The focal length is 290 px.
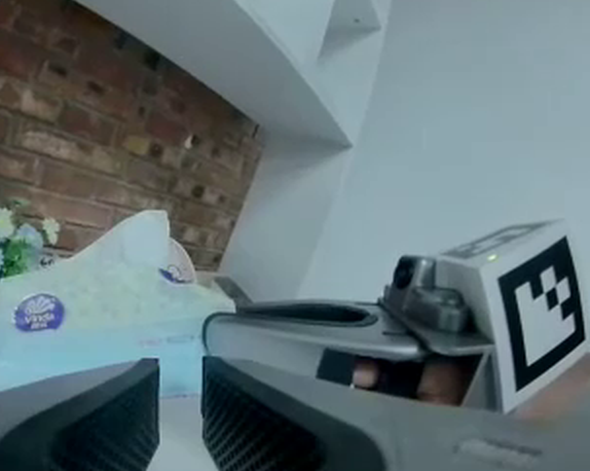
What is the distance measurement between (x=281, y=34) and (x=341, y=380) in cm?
53.2

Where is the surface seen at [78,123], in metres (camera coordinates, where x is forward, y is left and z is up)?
(0.406, 0.374, 0.206)

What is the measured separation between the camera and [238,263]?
798 mm

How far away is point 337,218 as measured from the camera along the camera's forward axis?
71.9 cm

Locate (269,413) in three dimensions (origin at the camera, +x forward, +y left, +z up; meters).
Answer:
(0.078, 0.004, -0.050)

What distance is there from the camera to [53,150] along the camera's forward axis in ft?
1.25

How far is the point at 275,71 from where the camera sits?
0.44 meters

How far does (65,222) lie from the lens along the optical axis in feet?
1.46

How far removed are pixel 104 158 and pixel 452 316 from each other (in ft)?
1.91

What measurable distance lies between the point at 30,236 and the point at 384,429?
37.6 cm

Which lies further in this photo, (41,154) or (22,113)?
(41,154)

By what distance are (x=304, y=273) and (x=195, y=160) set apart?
385 mm

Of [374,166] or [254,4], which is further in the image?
[374,166]

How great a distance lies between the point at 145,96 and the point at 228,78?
180 mm

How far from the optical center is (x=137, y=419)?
82mm

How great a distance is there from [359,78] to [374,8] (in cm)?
17.2

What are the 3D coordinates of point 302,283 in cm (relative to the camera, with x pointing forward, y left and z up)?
(72.5, -2.0, -11.3)

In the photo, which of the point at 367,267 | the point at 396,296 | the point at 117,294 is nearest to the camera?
the point at 117,294

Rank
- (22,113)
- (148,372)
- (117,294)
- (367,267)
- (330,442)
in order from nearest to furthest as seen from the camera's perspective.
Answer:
(330,442) → (148,372) → (117,294) → (22,113) → (367,267)

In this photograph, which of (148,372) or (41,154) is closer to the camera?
(148,372)

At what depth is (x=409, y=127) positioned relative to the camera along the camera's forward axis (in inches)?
31.04

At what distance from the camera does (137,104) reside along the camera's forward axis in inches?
19.55

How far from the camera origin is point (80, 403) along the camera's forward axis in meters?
0.06
